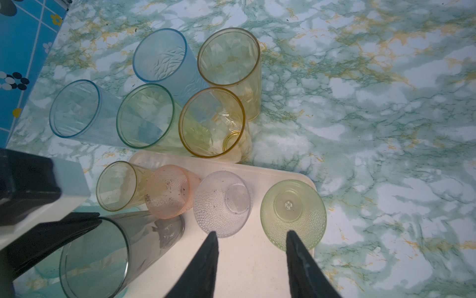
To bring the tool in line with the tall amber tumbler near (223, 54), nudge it left.
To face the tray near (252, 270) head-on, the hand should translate 0.3 cm right and 21.4 cm down.
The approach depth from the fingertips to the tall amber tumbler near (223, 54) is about 20.8 cm.
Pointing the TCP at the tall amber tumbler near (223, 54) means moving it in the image up.
